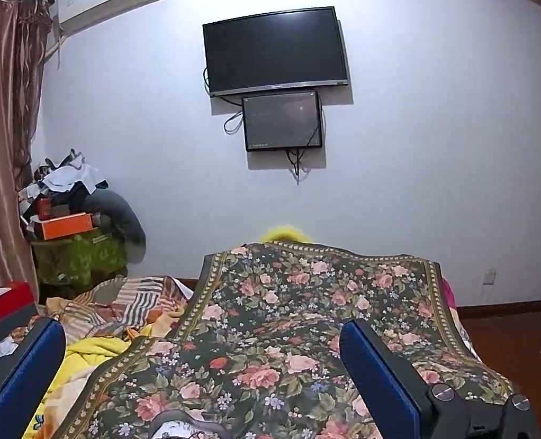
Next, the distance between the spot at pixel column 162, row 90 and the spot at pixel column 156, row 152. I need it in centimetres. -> 37
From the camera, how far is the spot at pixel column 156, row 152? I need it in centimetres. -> 182
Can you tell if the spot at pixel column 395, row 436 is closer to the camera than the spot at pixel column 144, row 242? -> yes
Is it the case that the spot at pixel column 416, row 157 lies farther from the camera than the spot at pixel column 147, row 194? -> no
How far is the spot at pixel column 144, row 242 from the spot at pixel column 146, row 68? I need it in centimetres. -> 110
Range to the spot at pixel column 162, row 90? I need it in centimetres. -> 175
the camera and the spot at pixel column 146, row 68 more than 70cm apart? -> yes
